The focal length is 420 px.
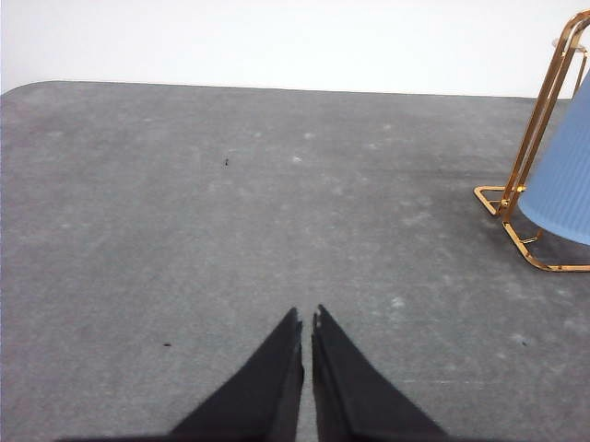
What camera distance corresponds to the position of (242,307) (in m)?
0.281

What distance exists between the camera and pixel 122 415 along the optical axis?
0.214 metres

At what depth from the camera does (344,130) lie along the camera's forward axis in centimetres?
55.7

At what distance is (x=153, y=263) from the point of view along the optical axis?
0.314m

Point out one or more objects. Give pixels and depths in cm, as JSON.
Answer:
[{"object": "cup", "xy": [564, 176], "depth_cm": 28.5}]

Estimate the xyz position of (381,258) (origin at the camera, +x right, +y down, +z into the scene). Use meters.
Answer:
(0.059, 0.030, 0.331)

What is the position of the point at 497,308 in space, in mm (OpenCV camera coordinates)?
(131, 61, 290)

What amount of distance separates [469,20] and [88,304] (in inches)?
25.71

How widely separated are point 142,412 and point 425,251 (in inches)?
9.11

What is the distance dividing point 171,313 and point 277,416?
0.712 feet

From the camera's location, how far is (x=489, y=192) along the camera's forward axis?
427mm

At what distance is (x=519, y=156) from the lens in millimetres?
356

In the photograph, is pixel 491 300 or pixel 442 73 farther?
pixel 442 73

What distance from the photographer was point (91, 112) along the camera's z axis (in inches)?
22.54

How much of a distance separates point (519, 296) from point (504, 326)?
36 millimetres

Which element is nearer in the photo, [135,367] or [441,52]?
[135,367]

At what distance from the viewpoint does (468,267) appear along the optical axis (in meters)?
0.325

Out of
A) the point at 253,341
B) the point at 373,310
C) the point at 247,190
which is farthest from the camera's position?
the point at 247,190
